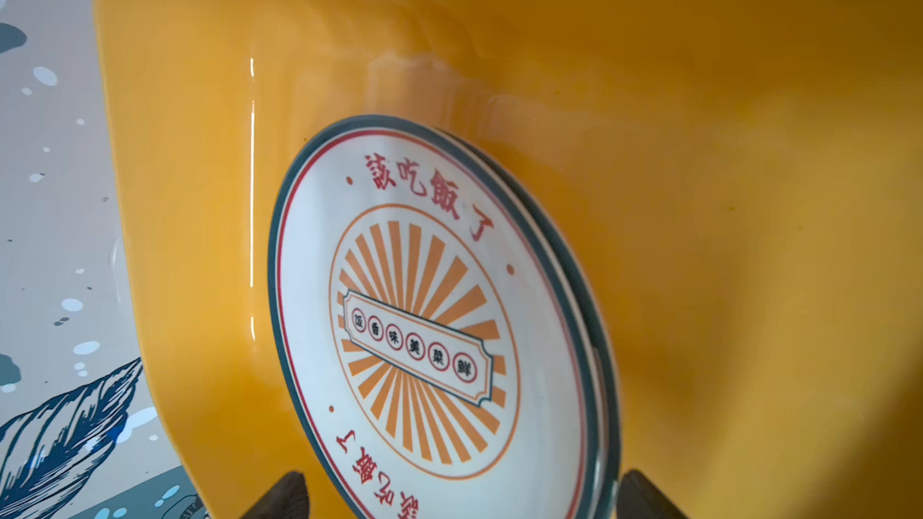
Query: Panning which way, right or left, would bring the plastic bin @ (738, 182) through the centre of the view before it exits?
Result: Right
Query: If the wrist turned the camera toward the plastic bin @ (738, 182), would it be turning left or right?
Result: Right
